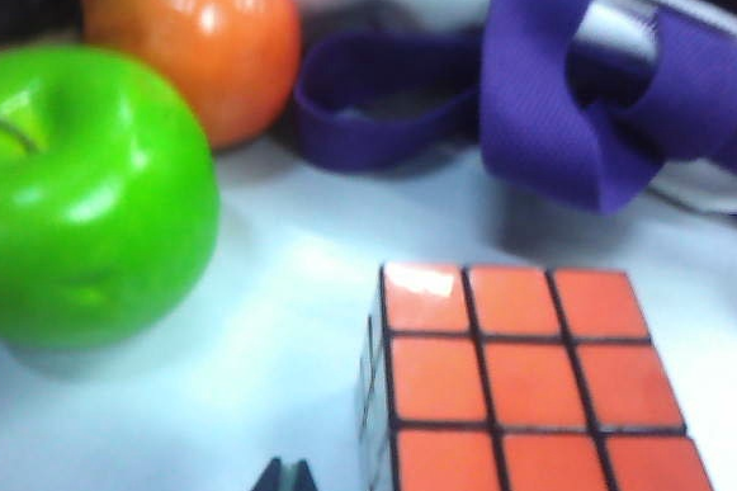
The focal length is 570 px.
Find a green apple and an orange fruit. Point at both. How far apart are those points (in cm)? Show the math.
Green apple: at (61, 192), depth: about 13.7 cm
Orange fruit: at (195, 34), depth: about 18.7 cm
Gap across the image: about 5.8 cm
Depth gap = 18.7 - 13.7 = 5.0 cm
Distance = sqrt(gap across the image^2 + depth gap^2) = sqrt(5.8^2 + 5.0^2) = 7.7 cm
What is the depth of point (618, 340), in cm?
11.8
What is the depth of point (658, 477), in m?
0.100
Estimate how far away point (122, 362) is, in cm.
17.3
